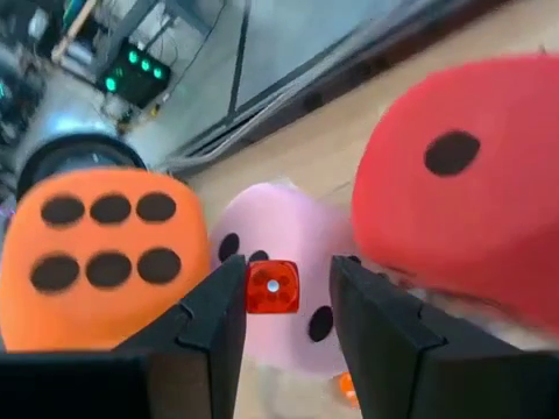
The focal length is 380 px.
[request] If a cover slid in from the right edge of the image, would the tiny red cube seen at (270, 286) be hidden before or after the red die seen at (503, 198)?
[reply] after
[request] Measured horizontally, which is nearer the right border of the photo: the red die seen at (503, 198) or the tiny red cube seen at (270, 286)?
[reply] the red die
